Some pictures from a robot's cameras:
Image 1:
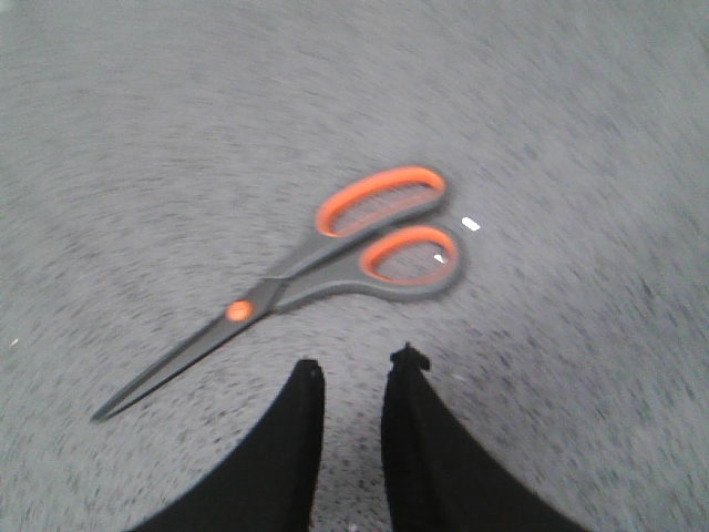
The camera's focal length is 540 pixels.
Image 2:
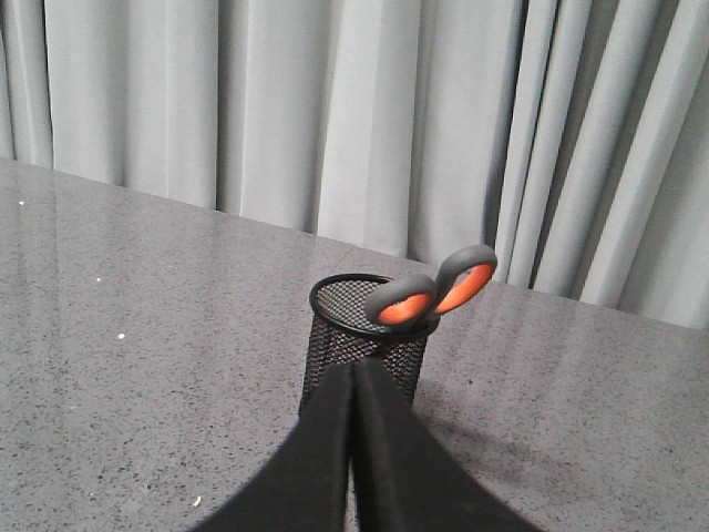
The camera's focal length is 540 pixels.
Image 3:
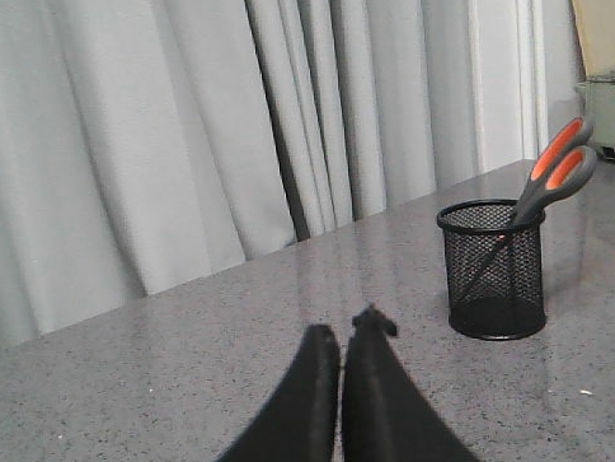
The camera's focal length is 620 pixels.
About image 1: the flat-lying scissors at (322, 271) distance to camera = 26 centimeters
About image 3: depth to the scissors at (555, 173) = 50 centimeters
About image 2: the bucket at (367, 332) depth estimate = 31 centimeters
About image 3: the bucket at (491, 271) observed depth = 50 centimeters
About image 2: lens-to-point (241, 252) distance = 66 centimeters
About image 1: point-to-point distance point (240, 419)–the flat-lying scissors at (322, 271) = 8 centimeters
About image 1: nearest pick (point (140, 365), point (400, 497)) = point (400, 497)
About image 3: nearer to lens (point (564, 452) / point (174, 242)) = point (564, 452)
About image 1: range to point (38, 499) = 24 centimeters
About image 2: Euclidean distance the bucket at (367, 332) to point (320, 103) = 50 centimeters
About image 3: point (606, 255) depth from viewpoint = 65 centimeters
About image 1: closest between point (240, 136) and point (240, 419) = point (240, 419)
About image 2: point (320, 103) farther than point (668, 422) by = 28 centimeters
